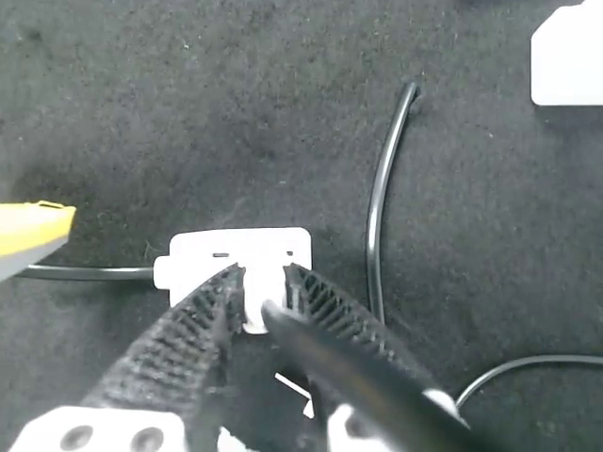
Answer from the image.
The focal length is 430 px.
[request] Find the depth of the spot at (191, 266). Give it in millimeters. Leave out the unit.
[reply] 148
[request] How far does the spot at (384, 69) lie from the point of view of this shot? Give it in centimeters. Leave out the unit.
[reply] 16.7
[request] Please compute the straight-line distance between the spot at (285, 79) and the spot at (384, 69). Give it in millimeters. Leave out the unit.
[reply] 39
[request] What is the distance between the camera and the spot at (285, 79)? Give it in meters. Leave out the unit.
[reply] 0.169
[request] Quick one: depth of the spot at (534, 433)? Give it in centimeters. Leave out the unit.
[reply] 15.4
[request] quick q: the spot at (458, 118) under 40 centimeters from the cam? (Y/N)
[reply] Y
